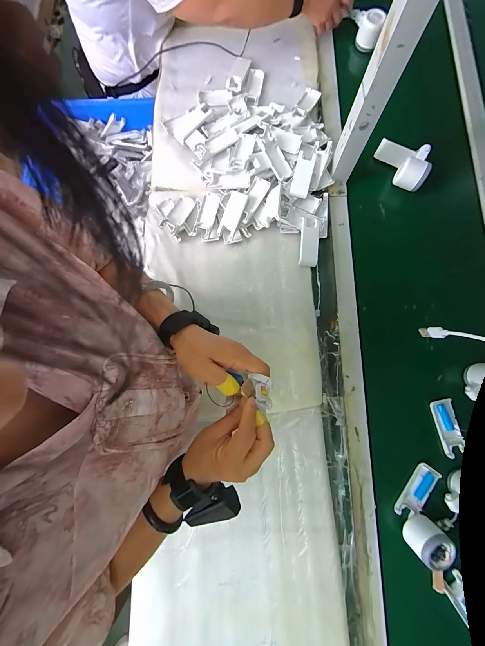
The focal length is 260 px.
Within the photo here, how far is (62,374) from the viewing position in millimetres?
199

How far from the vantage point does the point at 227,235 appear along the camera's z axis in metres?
0.569

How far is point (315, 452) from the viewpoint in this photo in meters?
0.498

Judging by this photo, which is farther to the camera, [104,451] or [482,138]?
[482,138]

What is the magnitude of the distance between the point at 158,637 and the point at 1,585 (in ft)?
1.486

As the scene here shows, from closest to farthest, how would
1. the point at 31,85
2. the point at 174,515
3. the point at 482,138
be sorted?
1. the point at 174,515
2. the point at 482,138
3. the point at 31,85

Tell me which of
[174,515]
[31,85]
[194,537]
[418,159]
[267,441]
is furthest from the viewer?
[31,85]

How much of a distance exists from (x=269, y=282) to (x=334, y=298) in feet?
0.470

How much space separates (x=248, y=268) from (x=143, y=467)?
416mm

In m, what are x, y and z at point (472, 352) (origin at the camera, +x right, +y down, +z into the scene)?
(0.449, 0.059, 0.504)

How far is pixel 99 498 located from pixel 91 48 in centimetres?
97.8

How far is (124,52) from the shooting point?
662 mm

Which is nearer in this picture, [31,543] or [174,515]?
[31,543]

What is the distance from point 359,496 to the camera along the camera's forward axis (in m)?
0.480

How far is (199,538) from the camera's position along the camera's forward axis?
47.5 centimetres

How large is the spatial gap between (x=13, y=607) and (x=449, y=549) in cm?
57.8

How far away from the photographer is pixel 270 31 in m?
0.661

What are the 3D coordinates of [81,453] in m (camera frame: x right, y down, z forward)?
(-0.134, 0.109, 0.215)

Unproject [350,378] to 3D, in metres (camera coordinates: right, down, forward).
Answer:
(0.217, 0.113, 0.522)

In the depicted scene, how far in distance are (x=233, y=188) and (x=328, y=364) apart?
1.422ft

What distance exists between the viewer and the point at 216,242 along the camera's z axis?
0.571m

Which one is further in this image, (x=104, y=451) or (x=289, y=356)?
(x=289, y=356)

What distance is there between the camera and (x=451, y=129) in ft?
2.103
